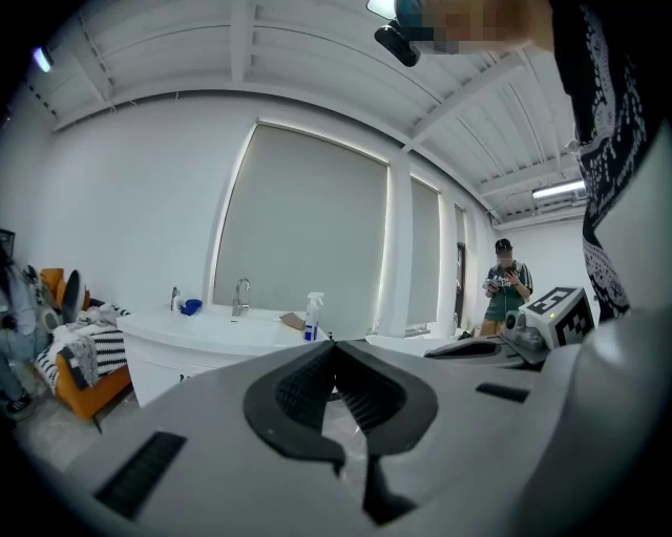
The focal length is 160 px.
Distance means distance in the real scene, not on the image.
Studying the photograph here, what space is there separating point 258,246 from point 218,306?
55.2cm

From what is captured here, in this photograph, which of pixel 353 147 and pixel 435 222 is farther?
pixel 435 222

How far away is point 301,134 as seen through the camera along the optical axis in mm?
1390

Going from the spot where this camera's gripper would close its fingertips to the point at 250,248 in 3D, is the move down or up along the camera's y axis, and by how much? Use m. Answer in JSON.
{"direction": "up", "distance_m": 0.190}

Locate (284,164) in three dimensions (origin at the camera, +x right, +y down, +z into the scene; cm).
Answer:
(-48.2, -95.9, 131.2)

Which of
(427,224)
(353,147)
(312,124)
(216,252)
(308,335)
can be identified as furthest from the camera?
(427,224)

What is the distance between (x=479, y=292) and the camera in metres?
2.150

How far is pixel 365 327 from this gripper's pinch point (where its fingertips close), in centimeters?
159.9

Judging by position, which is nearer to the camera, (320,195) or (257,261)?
(257,261)

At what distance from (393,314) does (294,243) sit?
1144 mm

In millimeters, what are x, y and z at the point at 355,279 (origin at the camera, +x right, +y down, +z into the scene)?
(202, 144, 1532)

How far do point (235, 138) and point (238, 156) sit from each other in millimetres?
161

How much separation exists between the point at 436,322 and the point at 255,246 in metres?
2.442

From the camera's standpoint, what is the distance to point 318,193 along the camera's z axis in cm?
142.8

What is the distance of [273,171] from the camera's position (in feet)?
4.184

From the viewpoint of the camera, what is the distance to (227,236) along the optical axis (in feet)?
3.676

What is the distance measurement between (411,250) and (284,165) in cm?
154.5

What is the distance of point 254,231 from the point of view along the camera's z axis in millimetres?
1205

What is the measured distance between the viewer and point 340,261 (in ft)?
4.857

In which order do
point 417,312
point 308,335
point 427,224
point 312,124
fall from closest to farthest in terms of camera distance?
point 308,335
point 312,124
point 417,312
point 427,224

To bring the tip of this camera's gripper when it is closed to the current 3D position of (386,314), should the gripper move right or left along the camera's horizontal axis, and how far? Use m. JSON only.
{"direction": "right", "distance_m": 0.524}

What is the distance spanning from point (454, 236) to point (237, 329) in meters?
2.668

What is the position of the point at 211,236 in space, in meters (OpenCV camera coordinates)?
(-0.880, -0.203, 0.952)

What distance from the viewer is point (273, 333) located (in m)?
0.799

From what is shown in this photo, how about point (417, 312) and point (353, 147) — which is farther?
point (417, 312)

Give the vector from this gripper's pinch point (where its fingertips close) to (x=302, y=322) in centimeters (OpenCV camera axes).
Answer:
(-22.1, 33.3, 89.7)

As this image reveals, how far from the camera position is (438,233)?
2.075m
